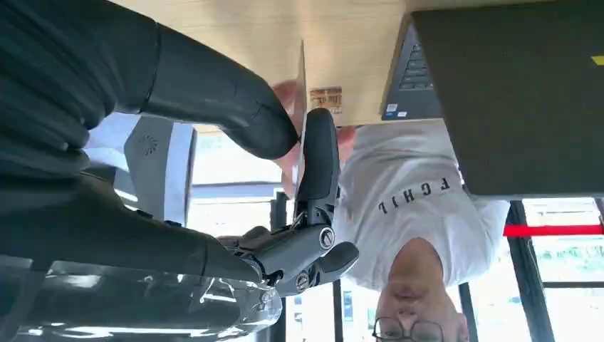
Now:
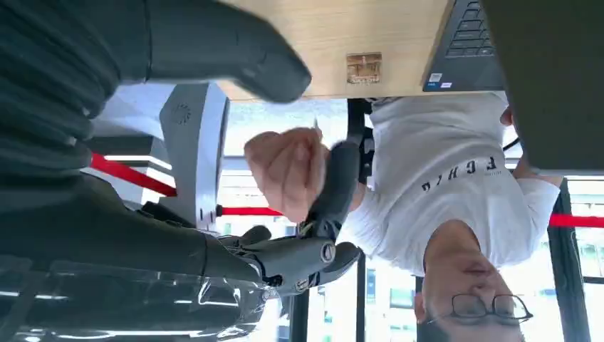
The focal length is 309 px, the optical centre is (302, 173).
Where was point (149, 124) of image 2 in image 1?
[112, 155]
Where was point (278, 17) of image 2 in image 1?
[243, 57]
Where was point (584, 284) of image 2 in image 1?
[544, 289]
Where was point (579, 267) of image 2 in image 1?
[538, 273]
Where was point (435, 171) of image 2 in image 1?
[399, 192]
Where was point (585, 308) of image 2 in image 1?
[547, 312]
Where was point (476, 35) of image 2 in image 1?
[423, 72]
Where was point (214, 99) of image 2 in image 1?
[180, 131]
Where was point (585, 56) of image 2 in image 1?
[506, 96]
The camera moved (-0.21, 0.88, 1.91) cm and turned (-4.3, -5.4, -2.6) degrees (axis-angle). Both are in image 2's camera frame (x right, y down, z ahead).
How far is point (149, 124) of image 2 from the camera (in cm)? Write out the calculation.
Match in image 1: (112, 155)
Lens distortion: small
Without the rotation = (112, 155) rotated by (4.3, 5.4, 2.6) degrees = (150, 125)
Disparity in x = 150 - 149 = 1 px, too small to triangulate
Estimated depth ~ 251.9 cm
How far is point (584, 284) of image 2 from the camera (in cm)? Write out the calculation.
Match in image 1: (544, 289)
Lens distortion: small
Without the rotation = (544, 289) rotated by (4.3, 5.4, 2.6) degrees = (582, 283)
Disparity in x = 582 - 584 = -2 px, too small to triangulate
Estimated depth ~ 292.4 cm
